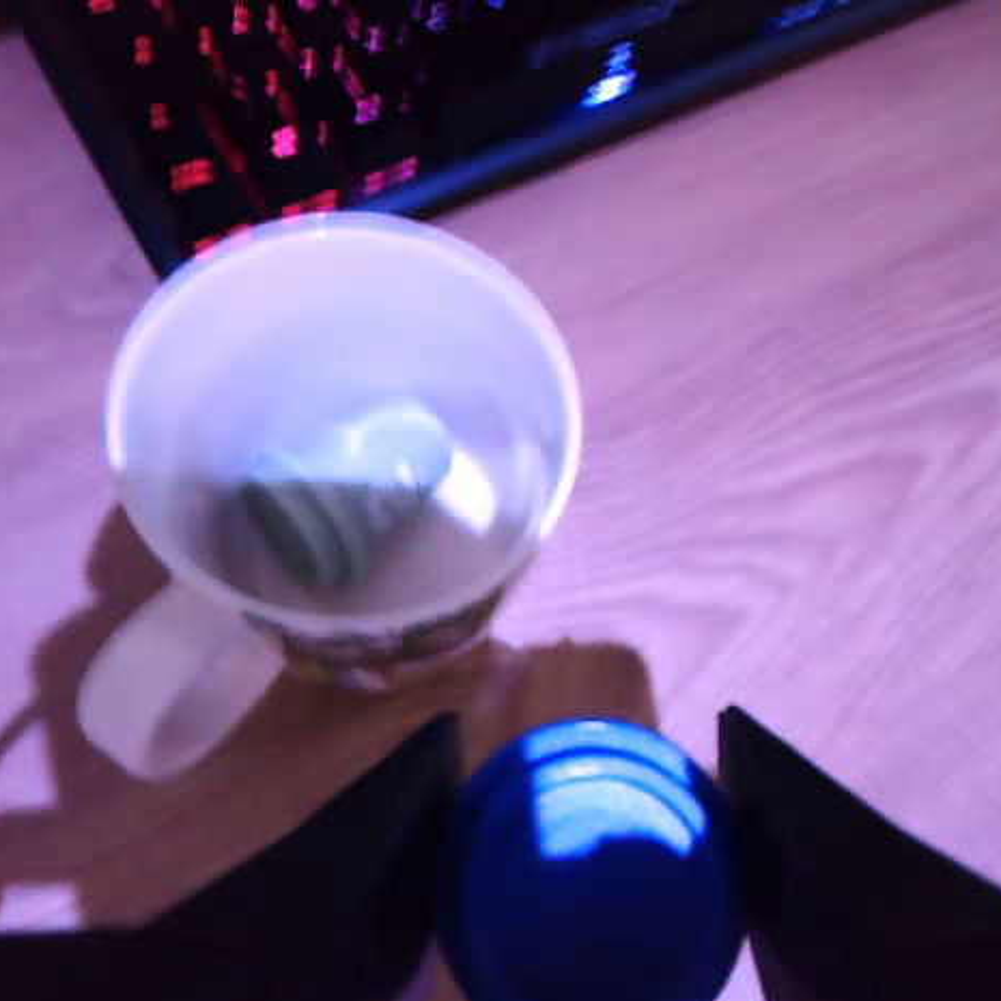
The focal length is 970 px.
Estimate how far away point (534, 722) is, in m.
0.234
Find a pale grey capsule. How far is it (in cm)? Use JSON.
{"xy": [341, 502], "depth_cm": 21.1}
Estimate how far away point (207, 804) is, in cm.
22.0
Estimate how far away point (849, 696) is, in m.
0.246
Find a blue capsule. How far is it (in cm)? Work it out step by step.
Position in the image: (590, 870)
Endpoints: (438, 876), (735, 876)
Span in the image = 735 - 438 = 297 px
Actual span ≈ 3.2 cm
Depth = focal length × actual span / span in the image = 970 × 3.2 / 297 = 10.5 cm
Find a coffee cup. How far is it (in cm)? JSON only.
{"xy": [341, 444], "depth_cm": 21.8}
